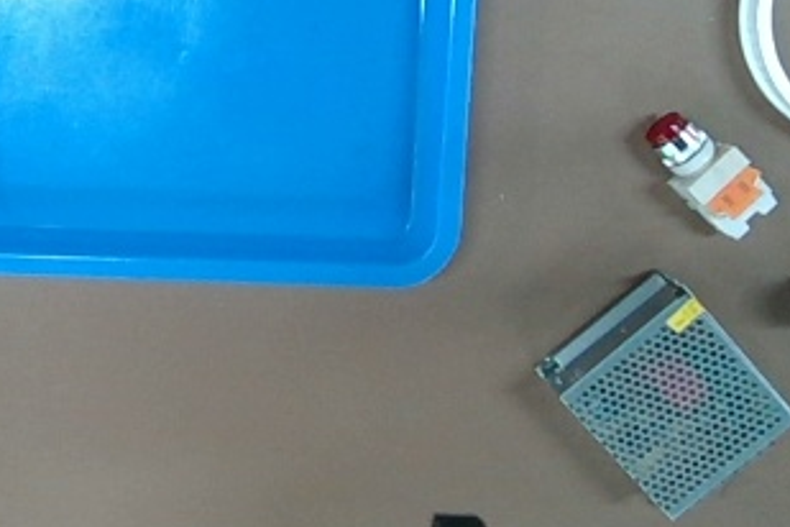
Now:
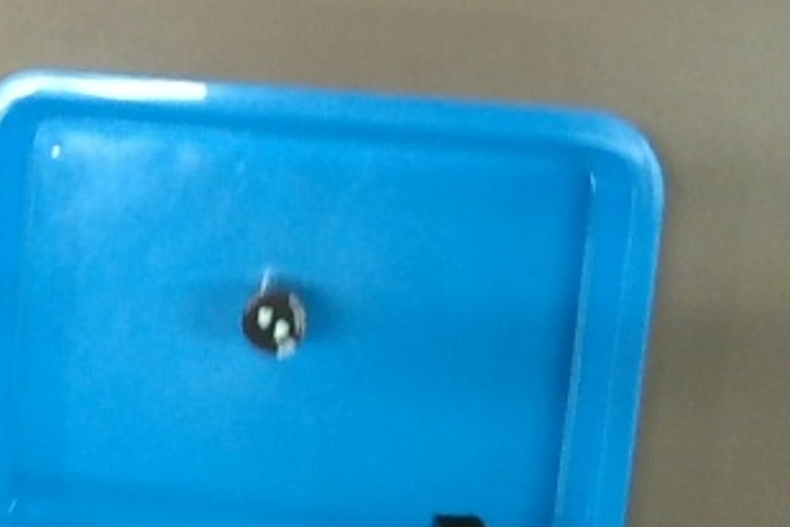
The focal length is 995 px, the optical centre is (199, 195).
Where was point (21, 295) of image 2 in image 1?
out of view
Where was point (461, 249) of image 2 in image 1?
out of view
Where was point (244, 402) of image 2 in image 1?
[150, 106]
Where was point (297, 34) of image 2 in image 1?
out of view
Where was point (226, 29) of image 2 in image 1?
out of view
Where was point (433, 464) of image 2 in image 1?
[311, 145]
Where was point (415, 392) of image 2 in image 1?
[293, 85]
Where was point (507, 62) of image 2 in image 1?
out of view
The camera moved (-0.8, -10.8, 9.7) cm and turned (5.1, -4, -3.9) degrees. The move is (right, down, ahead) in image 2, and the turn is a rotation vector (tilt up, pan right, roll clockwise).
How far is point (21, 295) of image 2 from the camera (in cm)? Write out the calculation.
Match in image 1: out of view, so can't triangulate
Depth by eye: about 52.3 cm
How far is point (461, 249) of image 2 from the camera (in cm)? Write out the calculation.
Match in image 1: out of view, so can't triangulate
Depth by eye: about 49.7 cm
